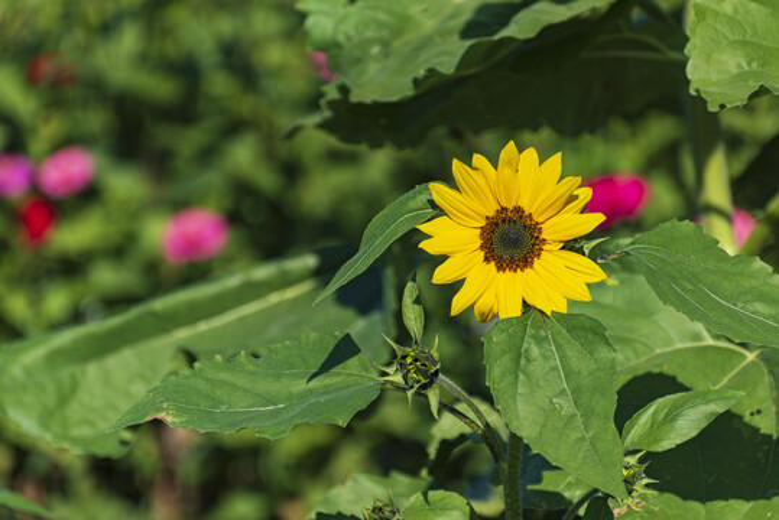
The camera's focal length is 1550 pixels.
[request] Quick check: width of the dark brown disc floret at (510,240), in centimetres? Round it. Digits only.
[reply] 3
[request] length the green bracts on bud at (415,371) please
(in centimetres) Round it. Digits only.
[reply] 4
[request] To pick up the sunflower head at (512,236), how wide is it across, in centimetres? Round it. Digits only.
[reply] 9
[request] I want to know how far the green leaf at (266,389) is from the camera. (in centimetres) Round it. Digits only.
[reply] 75
